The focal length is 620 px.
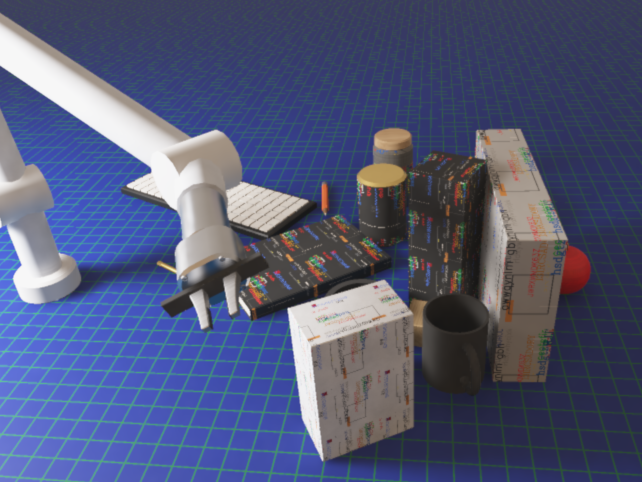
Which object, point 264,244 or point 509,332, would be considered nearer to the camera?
point 509,332

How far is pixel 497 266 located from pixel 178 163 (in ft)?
1.139

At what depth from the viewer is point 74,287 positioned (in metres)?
0.912

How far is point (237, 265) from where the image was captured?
499 millimetres

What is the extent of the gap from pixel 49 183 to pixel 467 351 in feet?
3.081

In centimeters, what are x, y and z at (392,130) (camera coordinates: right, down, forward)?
(11.8, -18.2, 101.8)

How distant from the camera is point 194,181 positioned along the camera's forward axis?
59.2 centimetres

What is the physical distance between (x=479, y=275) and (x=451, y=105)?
732 mm

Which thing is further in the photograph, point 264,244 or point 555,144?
point 555,144

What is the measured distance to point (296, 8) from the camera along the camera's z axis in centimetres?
246.2

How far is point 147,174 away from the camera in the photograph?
47.55 inches

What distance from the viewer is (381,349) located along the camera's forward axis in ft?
1.896

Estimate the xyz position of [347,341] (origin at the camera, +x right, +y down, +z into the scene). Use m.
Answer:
(0.024, 0.090, 0.557)

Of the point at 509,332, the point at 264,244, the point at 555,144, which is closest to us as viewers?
the point at 509,332

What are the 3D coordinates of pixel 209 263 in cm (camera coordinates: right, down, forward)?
(-8.8, 1.8, 49.7)

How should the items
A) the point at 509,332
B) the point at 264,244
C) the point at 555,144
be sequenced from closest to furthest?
the point at 509,332, the point at 264,244, the point at 555,144

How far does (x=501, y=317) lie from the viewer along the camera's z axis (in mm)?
648

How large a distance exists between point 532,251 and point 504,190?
0.342ft

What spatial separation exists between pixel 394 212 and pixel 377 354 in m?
0.375

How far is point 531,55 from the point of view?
5.670 feet

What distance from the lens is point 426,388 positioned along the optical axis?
69.8 centimetres

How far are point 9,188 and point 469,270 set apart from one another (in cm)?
59.8
